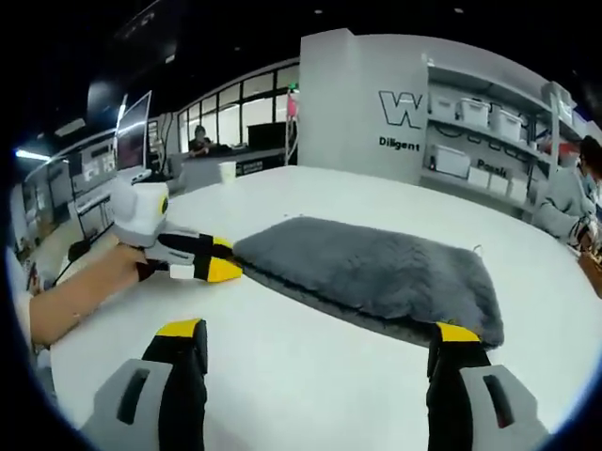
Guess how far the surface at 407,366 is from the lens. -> ~139 millimeters
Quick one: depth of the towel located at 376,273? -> ~215 millimeters
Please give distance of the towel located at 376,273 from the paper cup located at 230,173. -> ~680 millimeters
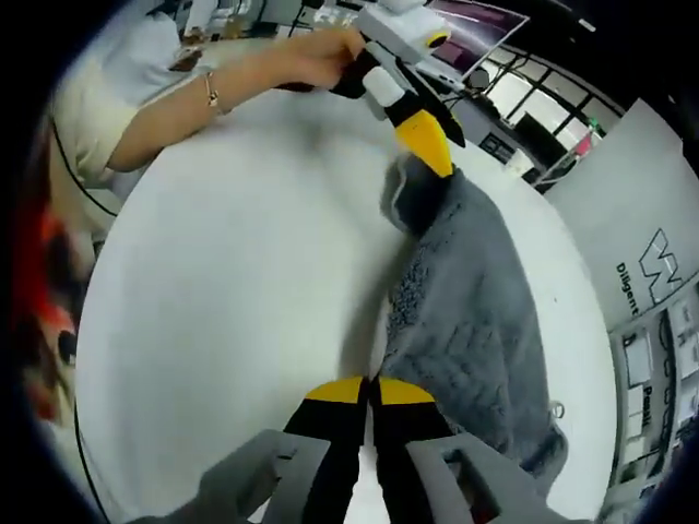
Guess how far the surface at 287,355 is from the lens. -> ~125 millimeters
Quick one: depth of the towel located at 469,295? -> ~195 millimeters
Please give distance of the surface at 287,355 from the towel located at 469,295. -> ~160 millimeters
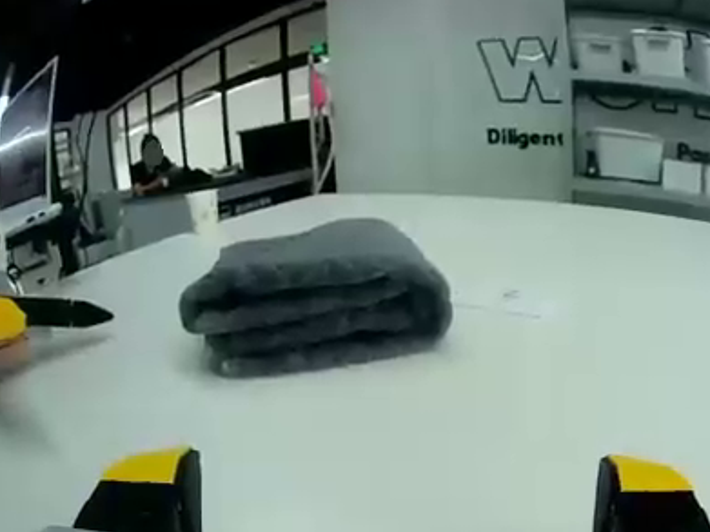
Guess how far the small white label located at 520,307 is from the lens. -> ~314 millimeters
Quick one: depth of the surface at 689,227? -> ~566 millimeters
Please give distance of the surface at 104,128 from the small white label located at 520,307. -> ~7479 millimeters
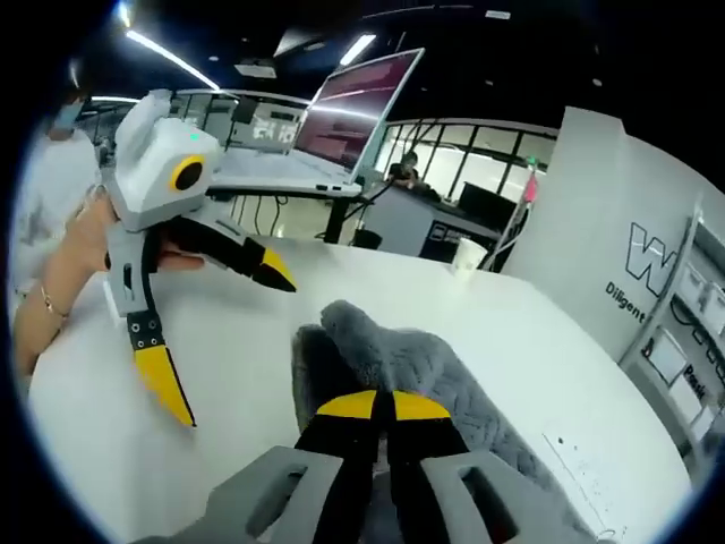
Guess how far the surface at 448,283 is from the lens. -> ~495 millimeters
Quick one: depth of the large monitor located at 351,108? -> ~323 millimeters
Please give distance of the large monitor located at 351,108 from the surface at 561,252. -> ~2444 millimeters
